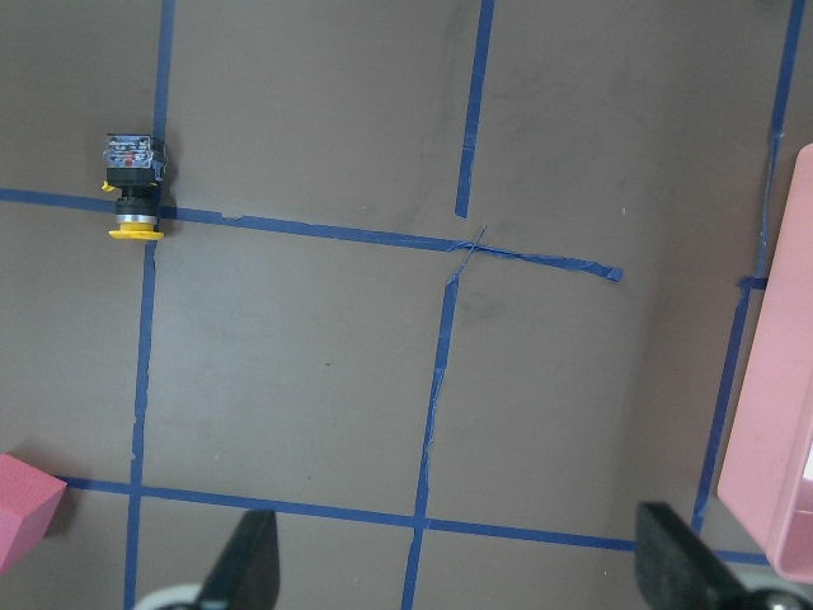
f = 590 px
* **gripper tip distance to the pink cube at (x=29, y=492):** 44.7 cm
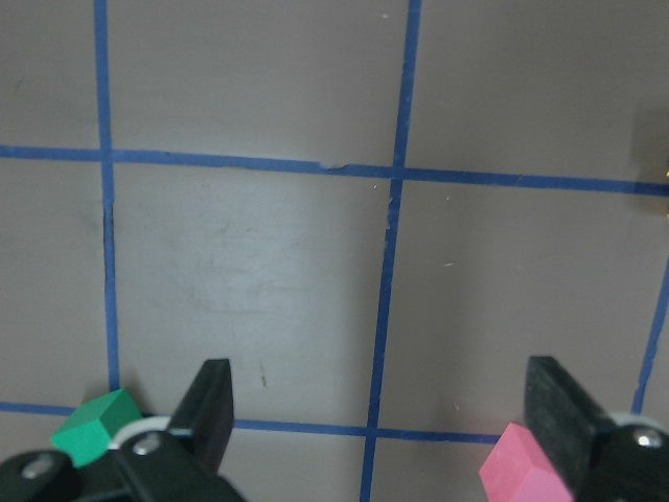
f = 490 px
* **gripper tip distance to the pink cube at (x=516, y=473):** 30.7 cm
